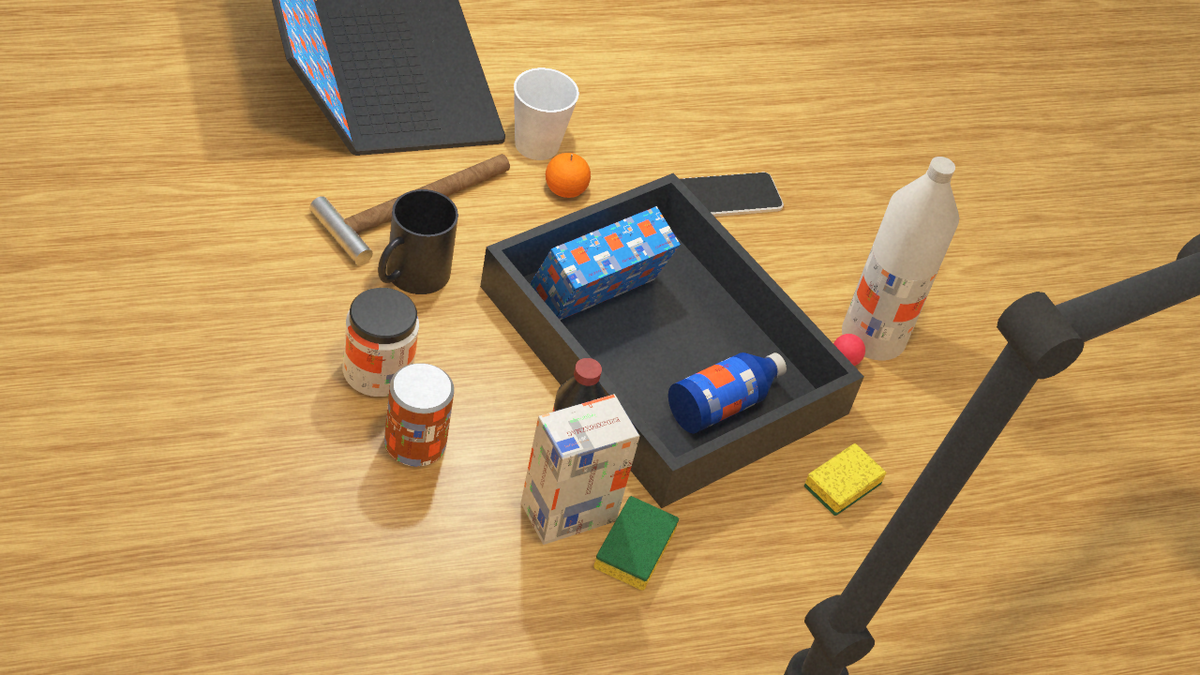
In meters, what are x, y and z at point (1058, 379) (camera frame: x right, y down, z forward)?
(0.606, 0.055, 2.381)

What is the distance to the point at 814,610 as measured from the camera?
1.915 m

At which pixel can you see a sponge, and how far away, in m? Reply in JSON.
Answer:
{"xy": [845, 479], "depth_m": 2.182}

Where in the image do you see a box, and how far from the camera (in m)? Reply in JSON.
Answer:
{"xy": [605, 262], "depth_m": 2.250}

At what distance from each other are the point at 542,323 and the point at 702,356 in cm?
22.2

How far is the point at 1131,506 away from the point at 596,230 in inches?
30.15

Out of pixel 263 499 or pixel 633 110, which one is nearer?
pixel 263 499

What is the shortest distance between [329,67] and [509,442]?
0.661 m

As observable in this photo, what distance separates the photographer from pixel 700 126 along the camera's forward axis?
2601 mm

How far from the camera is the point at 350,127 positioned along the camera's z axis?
8.109ft

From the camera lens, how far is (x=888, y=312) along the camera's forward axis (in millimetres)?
2285

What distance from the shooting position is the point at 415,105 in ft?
8.263

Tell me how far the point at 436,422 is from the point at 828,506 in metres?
0.487

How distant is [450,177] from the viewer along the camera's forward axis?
2.418 metres

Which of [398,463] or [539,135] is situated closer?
[398,463]

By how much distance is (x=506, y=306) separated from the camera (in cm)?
228.9

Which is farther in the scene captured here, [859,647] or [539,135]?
[539,135]

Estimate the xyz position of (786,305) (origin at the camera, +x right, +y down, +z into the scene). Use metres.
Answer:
(0.236, -0.041, 2.289)

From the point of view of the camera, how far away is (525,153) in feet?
8.194
